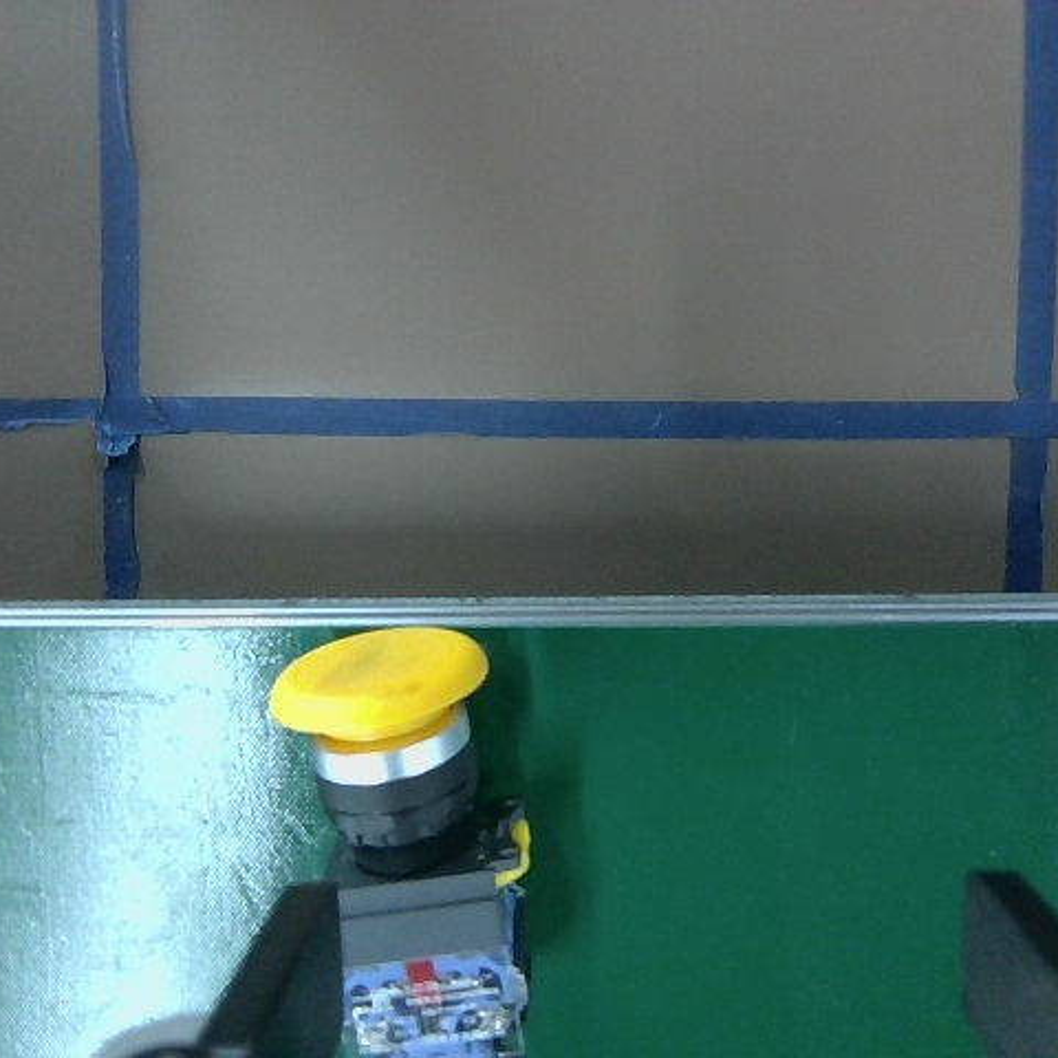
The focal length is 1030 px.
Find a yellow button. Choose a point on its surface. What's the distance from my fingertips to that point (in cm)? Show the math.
Where the fingertips would meet: pixel (644, 898), depth ≈ 16.0 cm
Yellow button: pixel (375, 684), depth ≈ 19.7 cm
Forward = object depth − fingertip depth = 19.7 − 16.0 = 3.7 cm
Right of the fingertips ≈ -4.9 cm
Down from the fingertips ≈ -2.8 cm
Distance = √(forward² + right² + down²) = √(3.7² + (-4.9)² + (-2.8)²) = 6.7 cm
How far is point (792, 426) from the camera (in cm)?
27.5
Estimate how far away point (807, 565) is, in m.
0.28
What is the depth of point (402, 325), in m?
0.27
